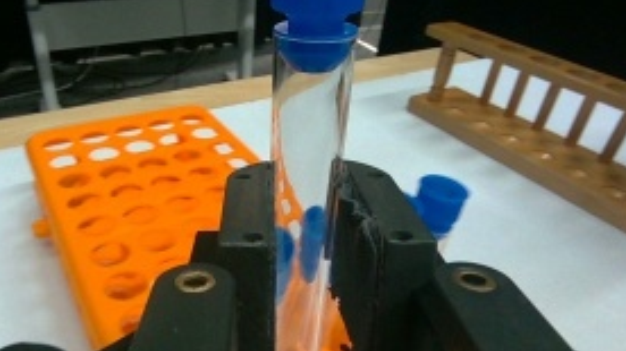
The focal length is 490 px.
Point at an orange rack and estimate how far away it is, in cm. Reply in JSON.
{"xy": [132, 170], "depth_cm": 28.5}
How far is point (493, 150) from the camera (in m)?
0.419
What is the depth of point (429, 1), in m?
1.427
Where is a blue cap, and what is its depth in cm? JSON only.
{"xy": [443, 193], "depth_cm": 16.3}
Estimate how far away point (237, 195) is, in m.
0.091
